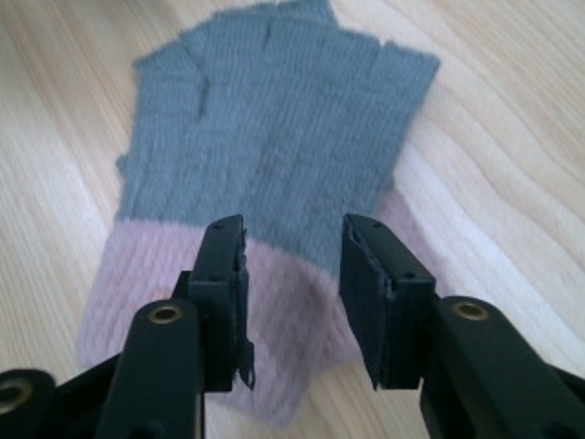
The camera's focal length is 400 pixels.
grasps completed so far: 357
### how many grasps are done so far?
357 grasps are done so far.

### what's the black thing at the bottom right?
It's one of the gripper's fingers.

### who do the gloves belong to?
I can't tell who owns them from the photo.

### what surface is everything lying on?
light wood-grain surface

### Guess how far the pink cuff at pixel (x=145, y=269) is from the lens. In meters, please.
0.141

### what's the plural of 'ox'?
oxen

